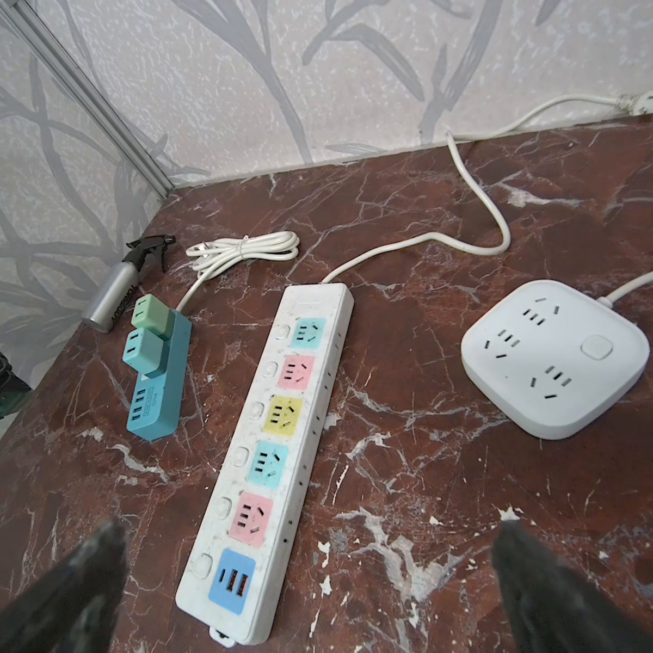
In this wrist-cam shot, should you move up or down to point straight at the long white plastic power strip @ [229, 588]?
down
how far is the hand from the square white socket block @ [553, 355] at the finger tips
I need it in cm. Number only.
25.3
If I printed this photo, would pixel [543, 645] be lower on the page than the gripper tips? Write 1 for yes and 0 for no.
1
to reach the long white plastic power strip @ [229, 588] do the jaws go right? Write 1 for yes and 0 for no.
0
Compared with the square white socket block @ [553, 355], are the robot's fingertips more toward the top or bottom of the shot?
bottom
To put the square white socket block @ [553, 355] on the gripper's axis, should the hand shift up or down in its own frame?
down
